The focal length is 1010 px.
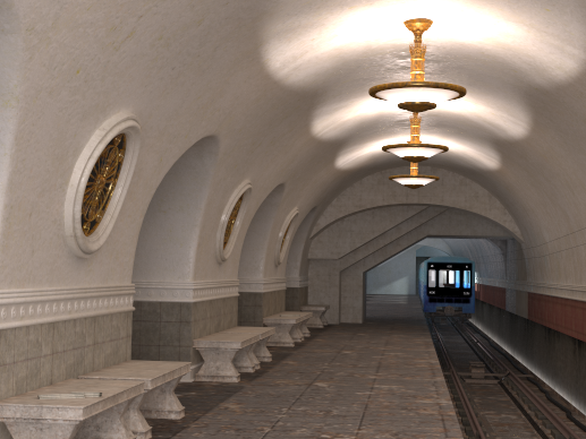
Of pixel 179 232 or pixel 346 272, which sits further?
pixel 346 272

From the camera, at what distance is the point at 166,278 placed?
12466mm

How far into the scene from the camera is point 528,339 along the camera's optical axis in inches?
1009

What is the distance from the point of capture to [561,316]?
19465mm

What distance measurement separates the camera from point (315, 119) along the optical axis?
14455 millimetres

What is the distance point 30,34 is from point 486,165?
15829mm

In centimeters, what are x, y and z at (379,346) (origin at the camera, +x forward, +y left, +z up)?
(1874, -160, -237)

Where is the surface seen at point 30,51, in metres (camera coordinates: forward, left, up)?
(5.95, 1.56, 1.00)

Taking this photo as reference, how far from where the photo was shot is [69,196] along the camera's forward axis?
297 inches

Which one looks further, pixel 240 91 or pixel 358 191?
pixel 358 191

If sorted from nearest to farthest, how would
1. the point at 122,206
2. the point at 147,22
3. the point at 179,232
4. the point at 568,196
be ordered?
the point at 147,22
the point at 122,206
the point at 179,232
the point at 568,196

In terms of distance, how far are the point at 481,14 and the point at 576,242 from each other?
819cm

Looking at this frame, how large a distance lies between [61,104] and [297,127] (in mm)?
7562

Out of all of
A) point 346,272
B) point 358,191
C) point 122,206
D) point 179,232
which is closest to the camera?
point 122,206

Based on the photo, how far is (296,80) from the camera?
11662 millimetres

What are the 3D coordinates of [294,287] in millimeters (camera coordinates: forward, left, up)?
(24319, -28, -1654)

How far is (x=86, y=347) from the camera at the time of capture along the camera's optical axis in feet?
27.5

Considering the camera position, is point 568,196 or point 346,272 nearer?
point 568,196

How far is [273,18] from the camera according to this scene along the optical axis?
8.99m

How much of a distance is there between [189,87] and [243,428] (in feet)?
10.1

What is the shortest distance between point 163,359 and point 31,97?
6.58 metres

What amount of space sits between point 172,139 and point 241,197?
15.5 feet

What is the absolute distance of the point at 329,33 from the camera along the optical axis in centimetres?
1029
